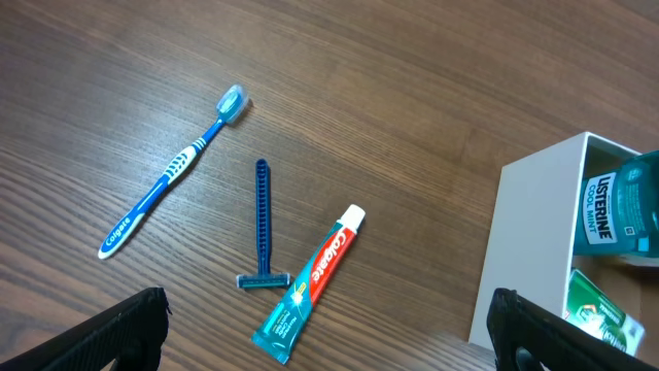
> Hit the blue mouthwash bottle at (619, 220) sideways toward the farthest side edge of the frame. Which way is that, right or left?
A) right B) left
B
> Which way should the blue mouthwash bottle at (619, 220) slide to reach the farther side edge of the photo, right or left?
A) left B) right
A
